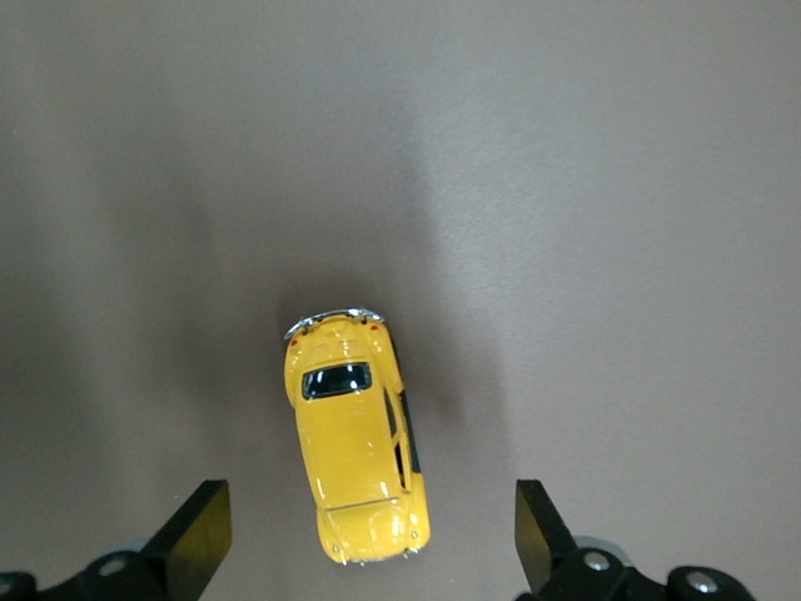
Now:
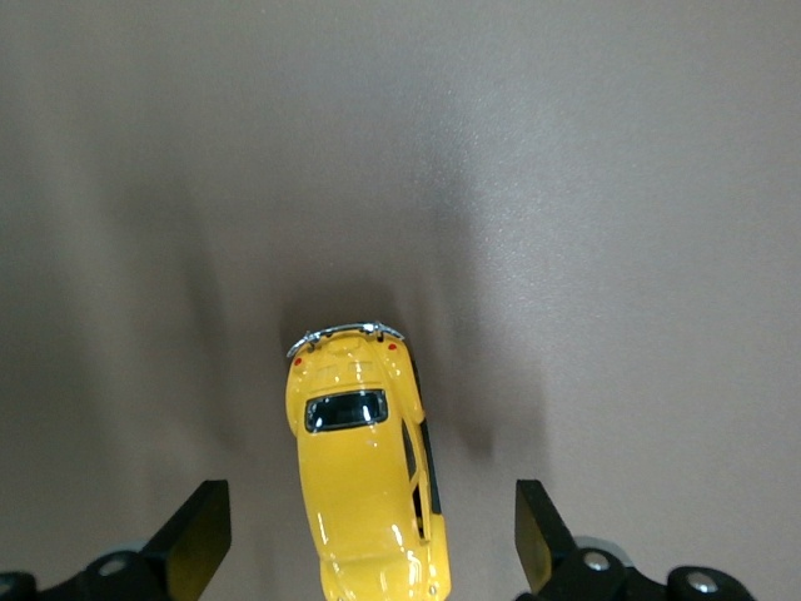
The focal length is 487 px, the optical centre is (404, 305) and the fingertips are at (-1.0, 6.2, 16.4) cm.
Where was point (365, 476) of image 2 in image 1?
[354, 434]
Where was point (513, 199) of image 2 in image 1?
[473, 201]
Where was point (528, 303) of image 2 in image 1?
[489, 289]
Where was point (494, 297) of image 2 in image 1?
[460, 284]
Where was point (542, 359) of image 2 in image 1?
[502, 337]
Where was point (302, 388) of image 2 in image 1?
[298, 365]
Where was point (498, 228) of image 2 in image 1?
[461, 226]
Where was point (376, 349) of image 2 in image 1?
[360, 330]
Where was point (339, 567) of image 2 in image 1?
[334, 520]
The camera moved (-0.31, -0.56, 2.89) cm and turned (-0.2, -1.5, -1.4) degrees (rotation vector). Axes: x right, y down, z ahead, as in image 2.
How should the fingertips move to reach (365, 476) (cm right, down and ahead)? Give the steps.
Match in image 1: (354, 434)
Lens distortion: small
Without the rotation = (354, 434) rotated by (0.2, 1.5, 1.4) degrees = (364, 431)
Disparity in y = 431 - 476 = -45 px
Pixels from centre = 431 - 305 = 126 px
Depth = (focal length * move down - pixels from centre * move ahead) / disparity = (487 * (-0.56) - 126 * 2.89) / (-45) = (-272.72 - 364.14) / (-45) = -636.86 / (-45) = 14.2 cm
Right of the camera = (x - centre x) * depth / focal length = (365 - 404) * 14.2 / 487 = -1.1 cm
Down from the camera = (y - centre y) * depth / focal length = (476 - 305) * 14.2 / 487 = 5.0 cm
Offset = (right, down, depth) - fingertips = (-1.1, 5.0, 14.2) - (-1.0, 6.2, 16.4) = (-0.1, -1.2, -2.2) cm
Between the fingers? maybe
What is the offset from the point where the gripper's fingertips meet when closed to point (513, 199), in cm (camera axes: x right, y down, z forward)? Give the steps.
Match in image 1: (473, 201)
Lens distortion: small
Without the rotation = (473, 201) rotated by (0.2, 1.5, 1.4) degrees = (489, 201)
Disparity in x = 489 - 513 = -24 px
Pixels from centre = 489 - 404 = 85 px
Depth = (focal length * move right - pixels from centre * move ahead) / disparity = (487 * (-0.31) - 85 * 2.89) / (-24) = (-150.97 - 245.65) / (-24) = -396.62 / (-24) = 16.5 cm
Right of the camera = (x - centre x) * depth / focal length = (513 - 404) * 16.5 / 487 = 3.7 cm
Down from the camera = (y - centre y) * depth / focal length = (199 - 305) * 16.5 / 487 = -3.6 cm
Offset = (right, down, depth) - fingertips = (3.7, -3.6, 16.5) - (-1.0, 6.2, 16.4) = (4.7, -9.8, 0.1) cm
Between the fingers? no
